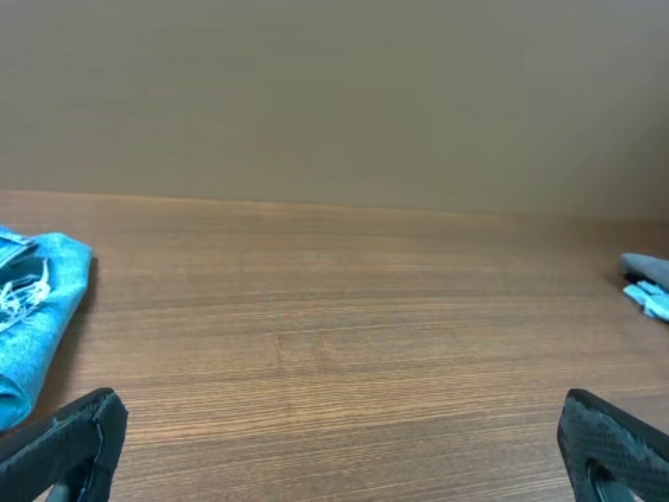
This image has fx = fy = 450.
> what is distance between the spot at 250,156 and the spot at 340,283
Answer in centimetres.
23 centimetres
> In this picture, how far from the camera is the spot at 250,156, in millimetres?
591 millimetres
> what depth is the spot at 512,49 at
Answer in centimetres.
59 centimetres
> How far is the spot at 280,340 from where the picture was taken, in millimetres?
384 millimetres
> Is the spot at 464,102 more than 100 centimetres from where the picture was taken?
no
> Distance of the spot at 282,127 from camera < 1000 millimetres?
yes
